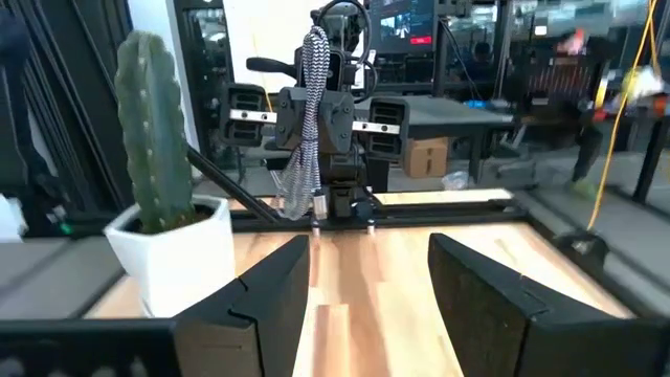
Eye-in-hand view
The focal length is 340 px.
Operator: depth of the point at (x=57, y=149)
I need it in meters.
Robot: Roughly 2.209 m from the viewpoint.
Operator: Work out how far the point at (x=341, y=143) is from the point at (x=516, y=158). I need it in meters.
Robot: roughly 3.428 m
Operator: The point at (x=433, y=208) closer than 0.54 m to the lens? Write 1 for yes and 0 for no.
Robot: 0
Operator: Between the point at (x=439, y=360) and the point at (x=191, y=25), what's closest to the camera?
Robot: The point at (x=439, y=360).
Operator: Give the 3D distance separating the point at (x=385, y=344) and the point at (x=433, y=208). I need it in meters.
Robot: approx 0.381 m
